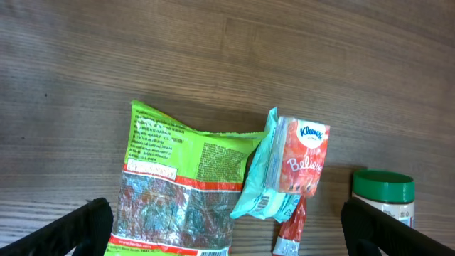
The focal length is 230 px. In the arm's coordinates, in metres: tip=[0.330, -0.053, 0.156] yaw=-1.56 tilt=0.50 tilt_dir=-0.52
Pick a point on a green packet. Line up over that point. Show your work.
Green packet: at (185, 163)
Spot straight below the gripper: (189, 157)
Gap right in the picture: about -0.004 m
Gap up in the picture: about -0.006 m
Picture right, in the arm's axes = (cos(yaw), sin(yaw)) = (cos(-1.56), sin(-1.56)) = (0.011, -1.000)
Picture up, in the arm's axes = (-sin(yaw), cos(yaw)) = (1.000, 0.011)
Move = gap right * picture right + gap up * picture up = -0.004 * (0.011, -1.000) + (-0.006) * (1.000, 0.011) = (-0.006, 0.004) m
Goal = tip + move = (0.330, -0.053) + (-0.006, 0.004) = (0.324, -0.049) m
Distance to move = sqrt((-0.006)^2 + 0.004^2) = 0.007 m
Lined up to begin with (within 0.02 m)? 0.007 < 0.02, so yes
